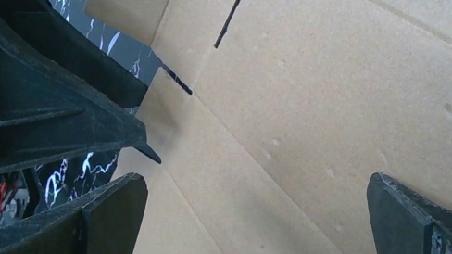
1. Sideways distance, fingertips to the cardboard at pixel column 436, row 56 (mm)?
Right by 67 mm
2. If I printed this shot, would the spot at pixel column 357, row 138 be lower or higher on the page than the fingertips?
Higher
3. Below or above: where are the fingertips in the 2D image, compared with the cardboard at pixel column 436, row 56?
Below
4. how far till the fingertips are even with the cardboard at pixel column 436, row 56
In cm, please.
About 3.1 cm
